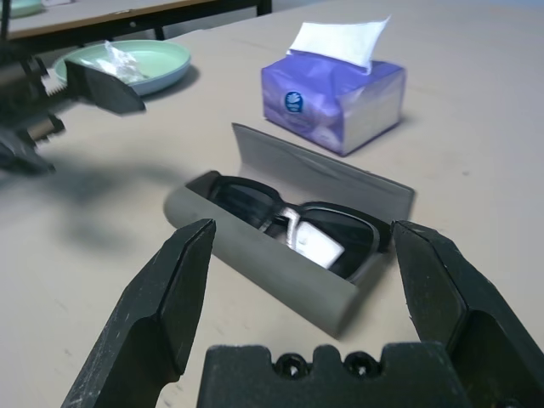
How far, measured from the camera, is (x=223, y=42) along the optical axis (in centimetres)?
65.2

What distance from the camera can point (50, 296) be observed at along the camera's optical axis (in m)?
0.199

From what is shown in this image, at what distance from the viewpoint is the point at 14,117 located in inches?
8.65

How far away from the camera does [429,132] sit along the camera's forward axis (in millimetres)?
340

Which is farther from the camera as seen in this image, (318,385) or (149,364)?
(149,364)

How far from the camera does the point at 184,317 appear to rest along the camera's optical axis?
91mm

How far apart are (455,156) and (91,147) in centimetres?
35.8

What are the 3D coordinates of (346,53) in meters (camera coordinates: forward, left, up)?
(0.312, -0.070, 0.141)

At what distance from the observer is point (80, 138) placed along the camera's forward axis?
359 mm

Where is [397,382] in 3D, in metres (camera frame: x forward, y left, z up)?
(0.055, -0.021, -0.030)

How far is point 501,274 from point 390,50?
0.482 meters

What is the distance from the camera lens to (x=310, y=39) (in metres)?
0.349

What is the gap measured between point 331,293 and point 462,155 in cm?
21.9

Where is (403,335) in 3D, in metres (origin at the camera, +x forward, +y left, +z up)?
(0.174, -0.069, -0.070)

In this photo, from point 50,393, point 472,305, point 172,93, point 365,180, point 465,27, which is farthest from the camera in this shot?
point 465,27

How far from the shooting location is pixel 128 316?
75mm

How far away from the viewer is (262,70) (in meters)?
0.347

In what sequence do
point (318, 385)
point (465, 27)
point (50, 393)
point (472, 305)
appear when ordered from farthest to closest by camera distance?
1. point (465, 27)
2. point (50, 393)
3. point (472, 305)
4. point (318, 385)

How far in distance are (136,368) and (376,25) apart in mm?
332

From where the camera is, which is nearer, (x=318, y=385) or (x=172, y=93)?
(x=318, y=385)

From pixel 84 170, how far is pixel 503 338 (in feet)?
1.095

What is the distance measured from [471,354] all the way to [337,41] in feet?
1.037
